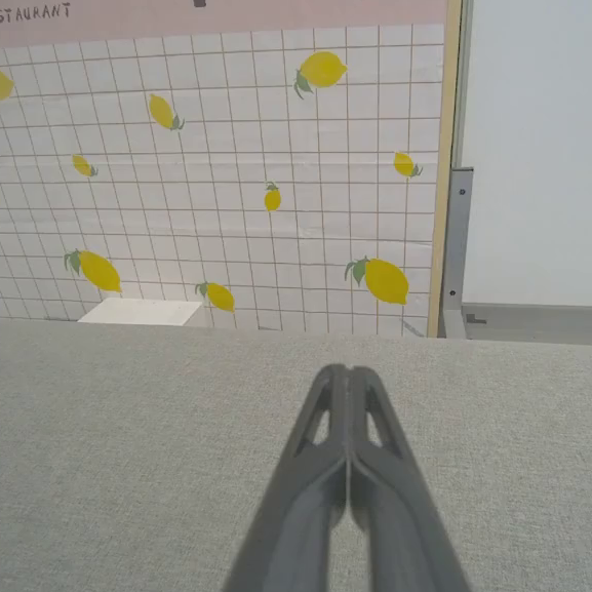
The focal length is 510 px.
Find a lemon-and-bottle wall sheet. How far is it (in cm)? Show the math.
Position in the image: (158, 135)
Edge pixels: (119, 40), (119, 296)
Apparent size = 296 − 40 = 256 px
Real size ≈ 47.9 cm
Distance from the camera = focal length × real size / apparent size = 510 × 47.9 / 256 = 95.4 cm
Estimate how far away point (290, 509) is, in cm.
7.3
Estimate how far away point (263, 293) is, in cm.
100.5
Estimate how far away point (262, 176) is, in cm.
89.2
